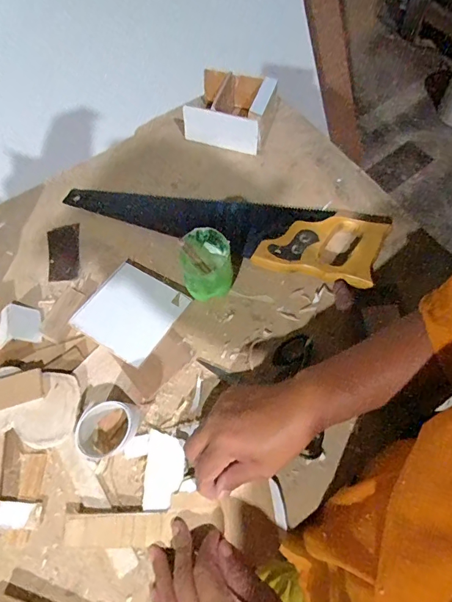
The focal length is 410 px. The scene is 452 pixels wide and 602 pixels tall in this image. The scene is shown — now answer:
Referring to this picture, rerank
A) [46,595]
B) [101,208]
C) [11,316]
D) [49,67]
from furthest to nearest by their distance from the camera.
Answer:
1. [49,67]
2. [101,208]
3. [11,316]
4. [46,595]

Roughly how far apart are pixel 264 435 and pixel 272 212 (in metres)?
0.286

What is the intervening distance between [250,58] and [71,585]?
115.0cm

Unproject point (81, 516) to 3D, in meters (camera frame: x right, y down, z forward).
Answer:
(-0.133, 0.198, 0.379)

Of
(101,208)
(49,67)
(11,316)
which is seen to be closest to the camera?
(11,316)

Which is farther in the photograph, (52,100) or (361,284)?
(52,100)

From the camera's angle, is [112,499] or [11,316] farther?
[11,316]

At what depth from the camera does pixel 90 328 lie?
457 millimetres

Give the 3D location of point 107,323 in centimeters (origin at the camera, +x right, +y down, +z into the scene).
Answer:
(-13.2, 2.6, 46.1)

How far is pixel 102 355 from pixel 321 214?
312mm

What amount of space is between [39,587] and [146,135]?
56.5 cm

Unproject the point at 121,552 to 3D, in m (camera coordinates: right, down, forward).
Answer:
(-0.095, 0.231, 0.378)

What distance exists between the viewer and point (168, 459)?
1.326 ft

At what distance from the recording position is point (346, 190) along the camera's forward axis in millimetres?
548

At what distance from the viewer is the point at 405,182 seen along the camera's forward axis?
20.62 inches

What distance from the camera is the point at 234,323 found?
1.546 feet

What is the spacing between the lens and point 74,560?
0.378 metres

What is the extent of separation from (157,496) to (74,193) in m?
0.401

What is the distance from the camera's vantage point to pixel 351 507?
33.9 centimetres

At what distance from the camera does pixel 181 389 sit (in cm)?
44.1

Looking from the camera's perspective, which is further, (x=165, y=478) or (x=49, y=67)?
(x=49, y=67)

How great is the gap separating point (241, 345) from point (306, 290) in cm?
10.2

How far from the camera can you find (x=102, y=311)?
18.37 inches
